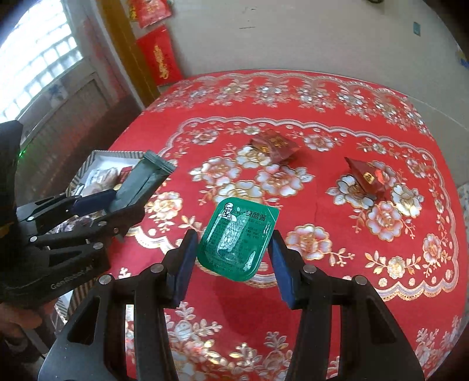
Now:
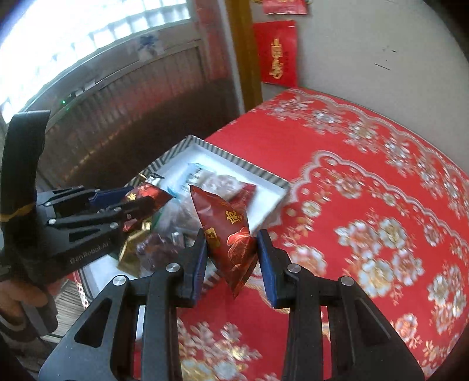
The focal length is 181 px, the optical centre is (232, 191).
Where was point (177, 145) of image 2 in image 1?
[86, 161]
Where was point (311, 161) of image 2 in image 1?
[176, 131]
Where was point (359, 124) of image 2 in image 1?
[231, 85]
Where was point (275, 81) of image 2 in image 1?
[166, 81]
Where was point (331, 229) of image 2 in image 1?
[185, 173]
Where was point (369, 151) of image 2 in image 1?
[234, 102]
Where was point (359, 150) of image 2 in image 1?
[223, 105]
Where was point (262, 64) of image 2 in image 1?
[152, 71]
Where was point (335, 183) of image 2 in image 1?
[193, 138]
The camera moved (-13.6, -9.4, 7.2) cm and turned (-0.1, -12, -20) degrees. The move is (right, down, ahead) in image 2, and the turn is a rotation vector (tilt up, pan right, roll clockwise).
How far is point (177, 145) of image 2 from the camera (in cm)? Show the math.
Match in image 1: (86, 161)
Lens distortion: too large to triangulate
Estimated depth ≈ 33.1 cm
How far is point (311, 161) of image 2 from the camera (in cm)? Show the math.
Match in image 1: (176, 131)
Lens distortion: too large to triangulate
Estimated depth ≈ 30.0 cm
